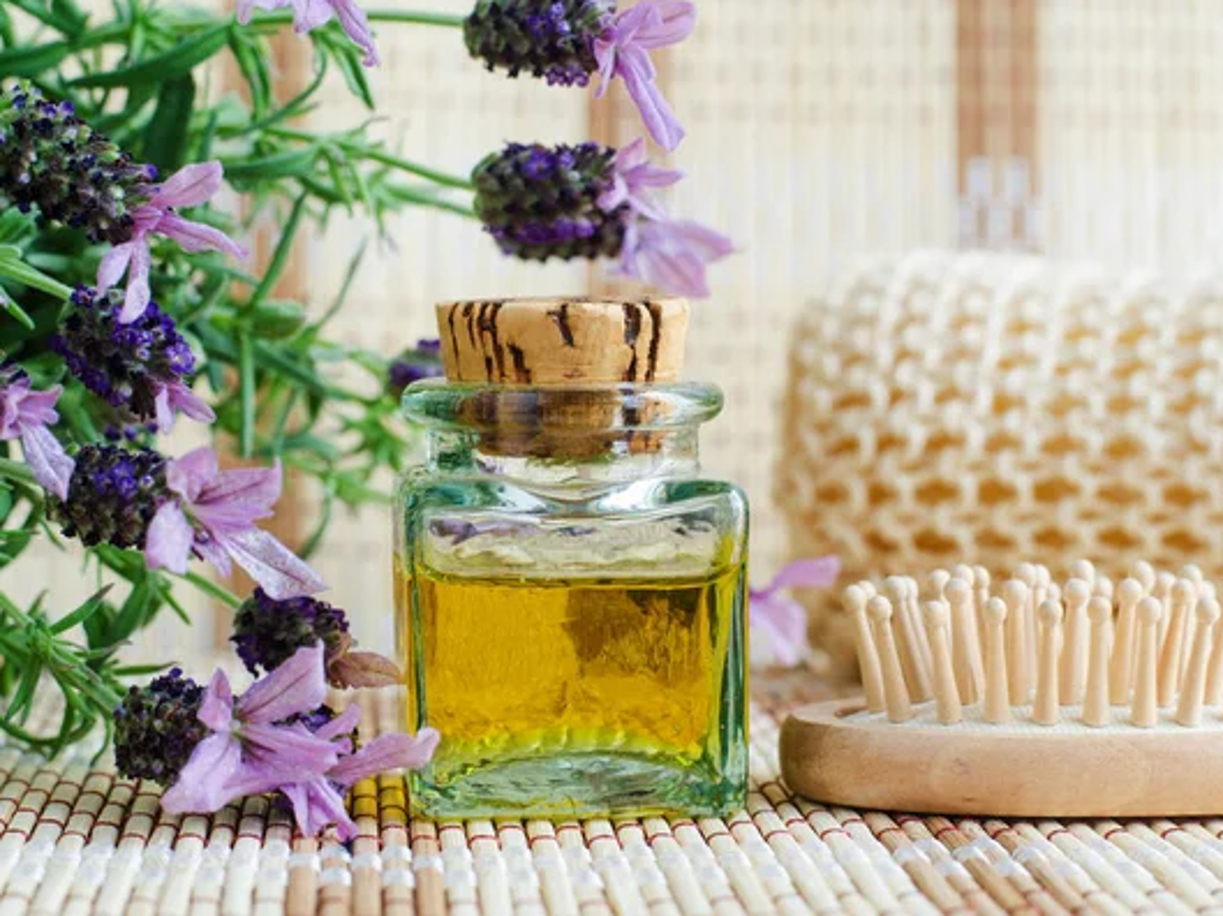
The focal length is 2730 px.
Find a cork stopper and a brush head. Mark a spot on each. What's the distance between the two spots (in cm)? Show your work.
Cork stopper: pixel (562, 371), depth ≈ 35.6 cm
Brush head: pixel (1085, 646), depth ≈ 37.3 cm
Gap in the image plane ≈ 8.0 cm
Depth gap = 37.3 - 35.6 = 1.7 cm
Total distance = √(gap in the image plane² + depth gap²) = √(8.0² + 1.7²) = 8.2 cm
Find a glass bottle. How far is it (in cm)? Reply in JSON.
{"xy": [572, 572], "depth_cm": 35.4}
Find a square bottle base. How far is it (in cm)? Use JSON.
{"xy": [576, 789], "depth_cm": 35.8}
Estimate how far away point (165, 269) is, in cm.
40.4
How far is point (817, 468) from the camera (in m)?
0.480
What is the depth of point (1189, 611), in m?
0.372
